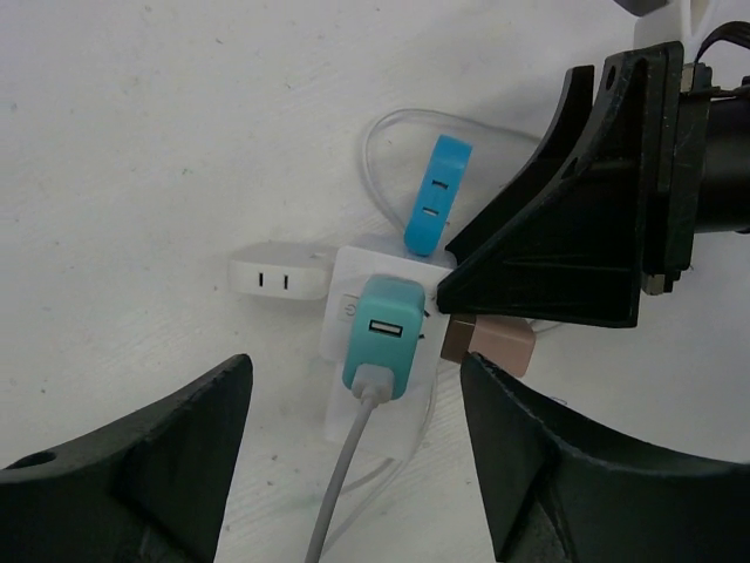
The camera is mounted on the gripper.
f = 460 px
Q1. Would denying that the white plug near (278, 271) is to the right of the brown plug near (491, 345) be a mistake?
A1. no

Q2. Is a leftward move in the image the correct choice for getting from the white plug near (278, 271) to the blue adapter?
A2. no

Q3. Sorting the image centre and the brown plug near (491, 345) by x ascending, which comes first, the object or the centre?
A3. the centre

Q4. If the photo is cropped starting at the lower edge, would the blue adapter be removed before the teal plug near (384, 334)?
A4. no

